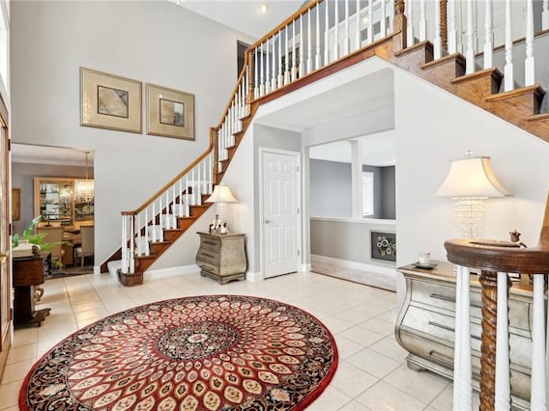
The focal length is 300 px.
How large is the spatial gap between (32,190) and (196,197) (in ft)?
16.5

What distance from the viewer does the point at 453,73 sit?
2371 millimetres

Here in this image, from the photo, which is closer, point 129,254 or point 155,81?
point 129,254

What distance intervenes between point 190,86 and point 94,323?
5118mm

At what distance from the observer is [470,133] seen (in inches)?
90.8

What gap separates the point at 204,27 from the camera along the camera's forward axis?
21.5 ft

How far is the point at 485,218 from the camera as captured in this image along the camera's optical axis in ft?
7.51

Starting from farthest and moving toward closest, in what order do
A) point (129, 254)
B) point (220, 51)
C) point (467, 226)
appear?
point (220, 51) > point (129, 254) > point (467, 226)

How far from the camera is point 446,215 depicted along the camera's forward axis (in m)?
2.46

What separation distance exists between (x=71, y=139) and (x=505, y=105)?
5870 mm

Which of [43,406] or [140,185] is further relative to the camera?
[140,185]

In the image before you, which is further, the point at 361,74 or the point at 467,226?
the point at 361,74

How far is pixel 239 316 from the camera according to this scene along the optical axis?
3145 millimetres

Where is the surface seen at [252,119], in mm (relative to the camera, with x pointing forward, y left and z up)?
(4596, 339, 1335)

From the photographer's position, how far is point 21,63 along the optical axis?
459 centimetres

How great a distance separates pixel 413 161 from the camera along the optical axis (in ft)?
8.59

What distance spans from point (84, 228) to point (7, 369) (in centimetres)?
401

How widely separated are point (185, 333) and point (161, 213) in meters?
2.95

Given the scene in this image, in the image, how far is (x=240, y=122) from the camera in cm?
489

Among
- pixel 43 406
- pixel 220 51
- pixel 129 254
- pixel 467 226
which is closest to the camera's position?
pixel 43 406

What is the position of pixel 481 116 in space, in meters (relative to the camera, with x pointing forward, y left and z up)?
(2.25, -1.54, 0.66)

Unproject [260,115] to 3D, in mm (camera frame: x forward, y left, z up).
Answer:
(4465, 213, 1354)

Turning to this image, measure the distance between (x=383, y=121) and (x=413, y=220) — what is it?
79.4 inches
